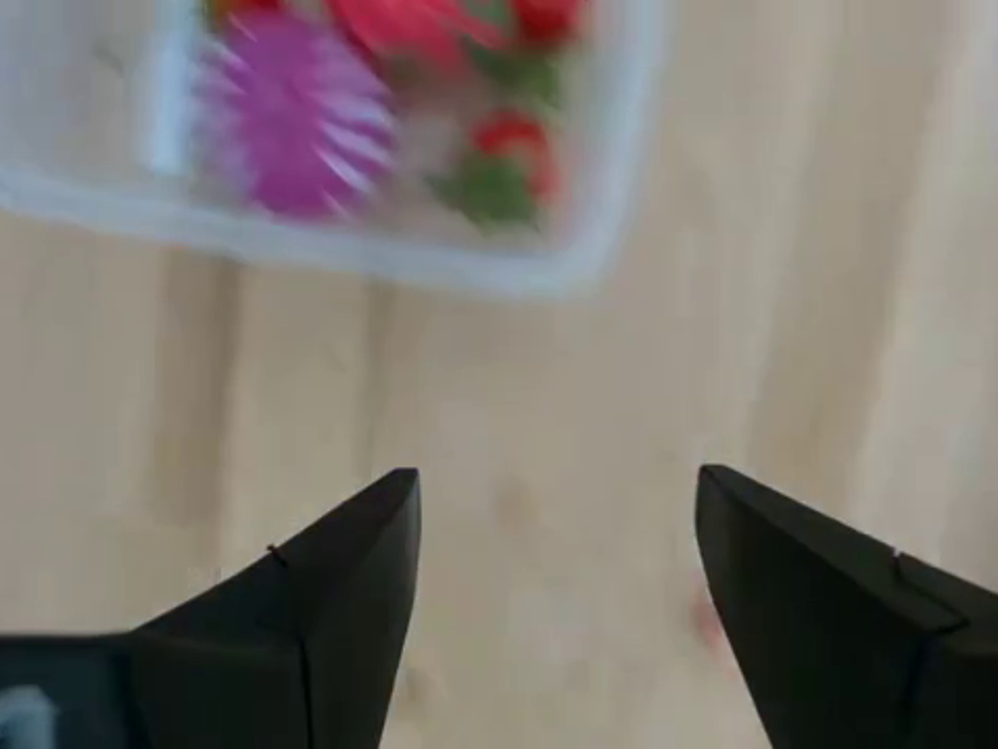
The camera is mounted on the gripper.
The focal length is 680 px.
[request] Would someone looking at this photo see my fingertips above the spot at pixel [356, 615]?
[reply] Yes.
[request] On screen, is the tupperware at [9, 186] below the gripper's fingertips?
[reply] No.
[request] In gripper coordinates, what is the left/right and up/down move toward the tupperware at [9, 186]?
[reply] Move the gripper 15.9 centimetres to the left and 3.9 centimetres up.
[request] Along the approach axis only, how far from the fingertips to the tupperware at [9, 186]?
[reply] Roughly 11.7 centimetres ahead of the tips.
